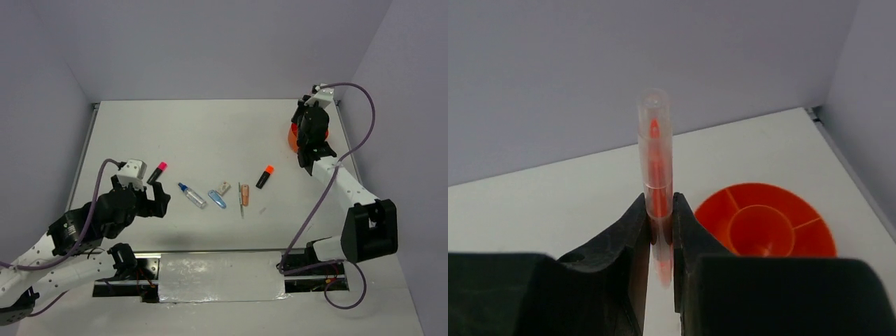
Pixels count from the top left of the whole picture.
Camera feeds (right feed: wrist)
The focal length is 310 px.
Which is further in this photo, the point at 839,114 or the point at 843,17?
the point at 839,114

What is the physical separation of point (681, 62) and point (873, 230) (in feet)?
1.117

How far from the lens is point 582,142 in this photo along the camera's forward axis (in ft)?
1.691

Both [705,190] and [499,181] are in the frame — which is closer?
[705,190]

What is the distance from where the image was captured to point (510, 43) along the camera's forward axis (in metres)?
0.365

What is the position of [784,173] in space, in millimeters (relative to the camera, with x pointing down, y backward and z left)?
(8, -472, -170)

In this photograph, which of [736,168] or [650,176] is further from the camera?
[736,168]

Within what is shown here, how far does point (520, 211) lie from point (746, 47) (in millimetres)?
420

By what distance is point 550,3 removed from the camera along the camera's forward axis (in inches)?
13.37

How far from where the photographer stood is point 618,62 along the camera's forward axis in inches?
16.27

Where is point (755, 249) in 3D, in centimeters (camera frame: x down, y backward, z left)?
(8.7, -33.3, -8.9)

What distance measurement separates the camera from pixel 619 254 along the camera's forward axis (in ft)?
0.257

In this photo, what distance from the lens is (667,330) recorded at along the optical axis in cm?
36.2

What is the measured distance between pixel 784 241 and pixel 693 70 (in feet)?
0.880

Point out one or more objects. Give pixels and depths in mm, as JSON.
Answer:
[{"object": "thin orange pen", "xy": [654, 164], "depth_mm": 114}, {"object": "round orange tub", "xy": [766, 221], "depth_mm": 320}]

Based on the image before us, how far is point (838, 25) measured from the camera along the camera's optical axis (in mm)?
431

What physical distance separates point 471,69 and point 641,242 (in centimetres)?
39.1

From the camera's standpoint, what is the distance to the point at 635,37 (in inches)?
15.36
